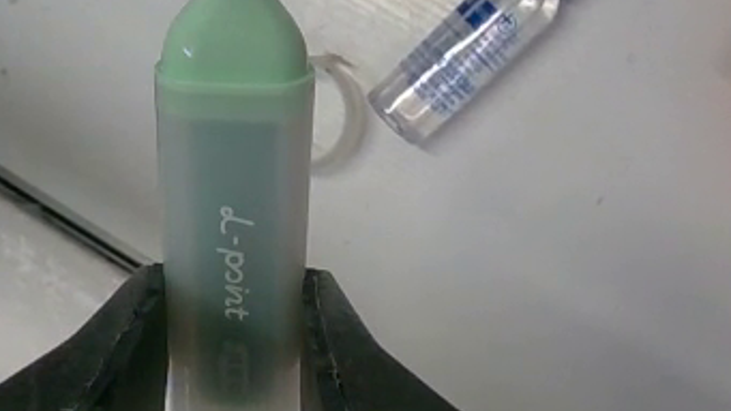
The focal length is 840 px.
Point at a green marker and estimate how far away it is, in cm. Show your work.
Location: (236, 80)
Endpoints: (161, 183), (307, 183)
Apparent span = 307 − 161 = 146 px
Physical span ≈ 2.3 cm
Depth = focal length × physical span / apparent span = 840 × 2.3 / 146 = 13.2 cm
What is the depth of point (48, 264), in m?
0.445
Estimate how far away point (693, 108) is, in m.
0.357
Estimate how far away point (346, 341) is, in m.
0.107
